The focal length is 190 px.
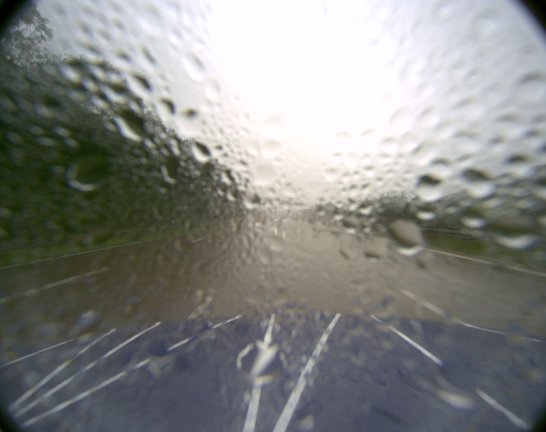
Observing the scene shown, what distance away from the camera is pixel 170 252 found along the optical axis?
31.4 feet

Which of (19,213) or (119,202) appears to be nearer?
(19,213)

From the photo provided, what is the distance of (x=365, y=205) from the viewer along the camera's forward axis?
215 ft

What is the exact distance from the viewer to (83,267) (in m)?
6.90

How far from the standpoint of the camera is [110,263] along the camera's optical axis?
7446 mm

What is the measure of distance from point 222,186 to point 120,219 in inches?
1961

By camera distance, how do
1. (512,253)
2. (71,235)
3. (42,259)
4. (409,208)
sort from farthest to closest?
(409,208) → (71,235) → (42,259) → (512,253)

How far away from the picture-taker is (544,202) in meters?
22.9

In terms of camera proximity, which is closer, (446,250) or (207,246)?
(446,250)

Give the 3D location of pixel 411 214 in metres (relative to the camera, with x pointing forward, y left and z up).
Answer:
(46.23, -33.15, 0.90)

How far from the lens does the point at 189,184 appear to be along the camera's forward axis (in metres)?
48.5

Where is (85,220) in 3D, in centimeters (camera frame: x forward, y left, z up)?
(1496, 1469, -15)

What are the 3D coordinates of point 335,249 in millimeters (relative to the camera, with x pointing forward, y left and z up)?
(9928, -3192, -1588)

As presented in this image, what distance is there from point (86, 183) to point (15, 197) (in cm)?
1331

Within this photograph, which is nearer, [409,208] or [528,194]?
[528,194]

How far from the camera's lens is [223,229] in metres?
24.6

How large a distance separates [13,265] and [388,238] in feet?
58.8

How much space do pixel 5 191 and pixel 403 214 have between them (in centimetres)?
6250

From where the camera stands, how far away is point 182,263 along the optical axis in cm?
728

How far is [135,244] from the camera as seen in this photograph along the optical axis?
12.6 m

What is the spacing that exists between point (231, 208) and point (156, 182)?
37.0 meters

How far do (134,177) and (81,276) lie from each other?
33.7 metres

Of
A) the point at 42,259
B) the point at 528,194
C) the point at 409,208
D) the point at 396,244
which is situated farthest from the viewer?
the point at 409,208
